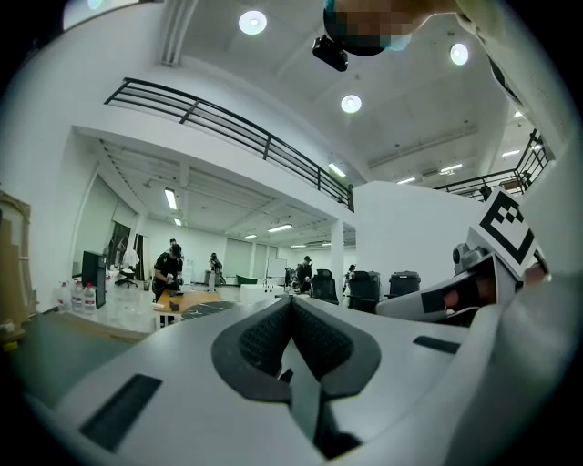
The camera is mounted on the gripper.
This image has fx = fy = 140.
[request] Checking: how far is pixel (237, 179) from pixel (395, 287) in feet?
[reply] 12.4 ft
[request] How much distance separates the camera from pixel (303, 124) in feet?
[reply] 11.5 ft
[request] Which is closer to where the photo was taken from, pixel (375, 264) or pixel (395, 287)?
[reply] pixel (395, 287)
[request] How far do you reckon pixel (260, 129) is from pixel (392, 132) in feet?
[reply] 15.1 ft
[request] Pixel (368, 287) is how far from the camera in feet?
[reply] 7.6 ft
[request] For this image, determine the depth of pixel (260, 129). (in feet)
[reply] 8.1 ft
